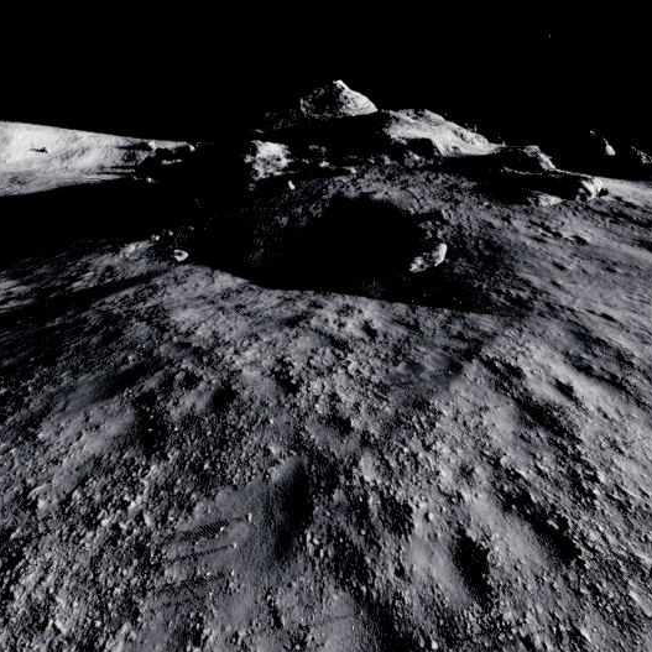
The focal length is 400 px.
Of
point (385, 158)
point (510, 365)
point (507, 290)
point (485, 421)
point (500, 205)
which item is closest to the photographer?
point (485, 421)

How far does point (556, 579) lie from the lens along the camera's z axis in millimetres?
3871

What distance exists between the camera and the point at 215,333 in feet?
29.3

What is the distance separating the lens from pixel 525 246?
1511 centimetres

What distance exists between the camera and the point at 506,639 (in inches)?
135

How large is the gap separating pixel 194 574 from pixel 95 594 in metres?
0.90

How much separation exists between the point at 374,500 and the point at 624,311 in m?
9.19

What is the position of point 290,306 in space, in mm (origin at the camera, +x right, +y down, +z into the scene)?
(-1012, -565, 11342)

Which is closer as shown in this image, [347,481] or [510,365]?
[347,481]

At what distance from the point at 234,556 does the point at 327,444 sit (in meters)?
1.79

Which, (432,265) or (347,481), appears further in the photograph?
(432,265)

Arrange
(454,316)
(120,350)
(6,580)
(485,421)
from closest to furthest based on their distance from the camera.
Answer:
(6,580), (485,421), (120,350), (454,316)

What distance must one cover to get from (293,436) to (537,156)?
3120cm

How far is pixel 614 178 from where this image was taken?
4104cm

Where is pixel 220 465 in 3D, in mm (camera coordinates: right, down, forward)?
(-1351, 1805, 5132)

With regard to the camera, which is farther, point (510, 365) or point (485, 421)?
point (510, 365)

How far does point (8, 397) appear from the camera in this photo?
670 centimetres

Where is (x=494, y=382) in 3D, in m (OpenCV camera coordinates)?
(2.94, 0.99, 6.85)

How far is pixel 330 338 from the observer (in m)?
8.79

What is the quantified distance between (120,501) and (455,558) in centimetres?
381

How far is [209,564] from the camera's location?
3.98 m

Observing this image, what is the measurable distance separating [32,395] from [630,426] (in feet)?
31.8

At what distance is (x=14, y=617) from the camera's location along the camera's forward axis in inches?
141
